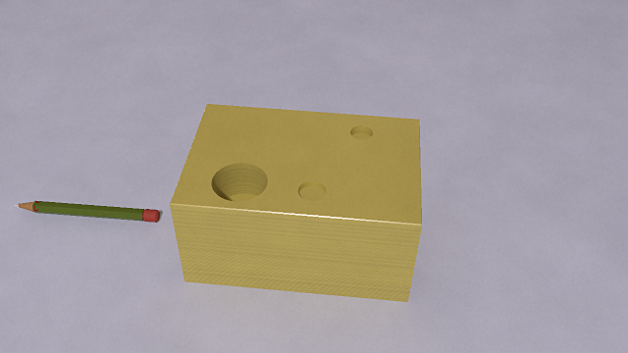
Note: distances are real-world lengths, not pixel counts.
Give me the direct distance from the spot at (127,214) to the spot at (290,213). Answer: Around 12.6 cm.
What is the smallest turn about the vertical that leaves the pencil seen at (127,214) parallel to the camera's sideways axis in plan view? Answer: Around 5°.
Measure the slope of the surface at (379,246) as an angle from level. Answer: Around 90°.
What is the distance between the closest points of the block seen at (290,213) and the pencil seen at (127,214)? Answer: Around 2.7 cm.
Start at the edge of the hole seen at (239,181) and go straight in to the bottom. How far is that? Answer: Around 2.3 cm.
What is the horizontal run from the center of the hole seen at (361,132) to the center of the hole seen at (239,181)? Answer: Around 7.7 cm.
